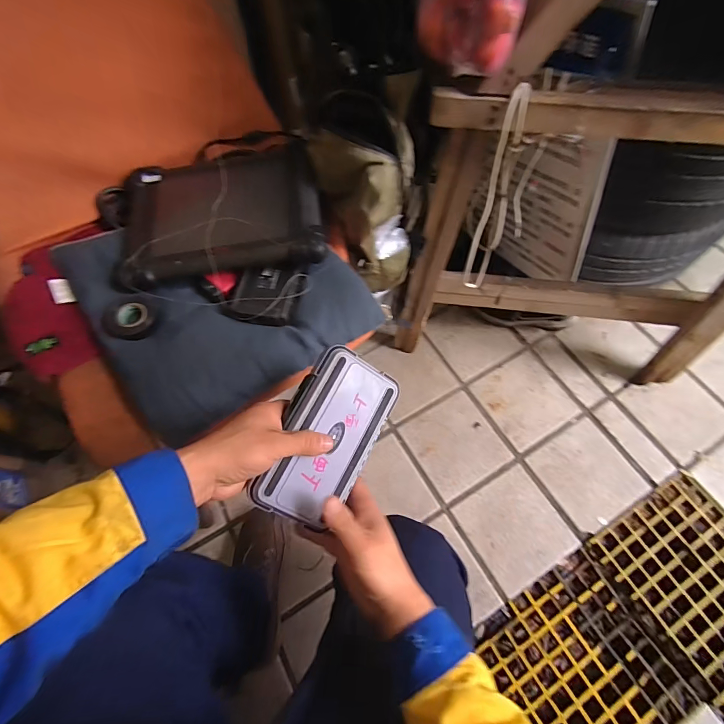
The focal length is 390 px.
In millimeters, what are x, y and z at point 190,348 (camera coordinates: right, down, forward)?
(-227, -18, 513)

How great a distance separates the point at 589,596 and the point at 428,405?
49.9 cm

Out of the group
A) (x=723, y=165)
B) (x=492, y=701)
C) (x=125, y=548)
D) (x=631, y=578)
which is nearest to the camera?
(x=125, y=548)

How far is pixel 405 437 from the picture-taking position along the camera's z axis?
92.0cm

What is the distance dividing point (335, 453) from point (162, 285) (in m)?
0.348

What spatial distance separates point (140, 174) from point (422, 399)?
71.9 cm

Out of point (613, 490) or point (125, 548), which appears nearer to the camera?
point (125, 548)

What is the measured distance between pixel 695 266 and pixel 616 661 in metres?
1.028

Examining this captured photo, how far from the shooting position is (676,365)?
87.1cm

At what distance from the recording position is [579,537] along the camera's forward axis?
82.5cm

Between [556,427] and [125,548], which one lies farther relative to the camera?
[556,427]

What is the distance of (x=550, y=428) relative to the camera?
924 mm

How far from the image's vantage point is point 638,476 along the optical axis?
2.859ft

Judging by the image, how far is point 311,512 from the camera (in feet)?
1.358

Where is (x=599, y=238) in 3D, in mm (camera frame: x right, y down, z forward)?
(541, -281, 881)

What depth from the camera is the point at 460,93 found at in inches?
19.89

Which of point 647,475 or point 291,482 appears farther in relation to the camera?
point 647,475

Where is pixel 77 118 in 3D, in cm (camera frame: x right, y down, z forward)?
(-40.9, -35.0, 55.7)

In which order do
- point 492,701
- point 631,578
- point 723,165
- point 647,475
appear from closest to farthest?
point 492,701 → point 723,165 → point 631,578 → point 647,475

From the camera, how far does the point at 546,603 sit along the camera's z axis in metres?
0.776

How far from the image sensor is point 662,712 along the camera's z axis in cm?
69.5

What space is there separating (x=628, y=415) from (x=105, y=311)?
109.7 cm

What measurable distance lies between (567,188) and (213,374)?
0.726 metres
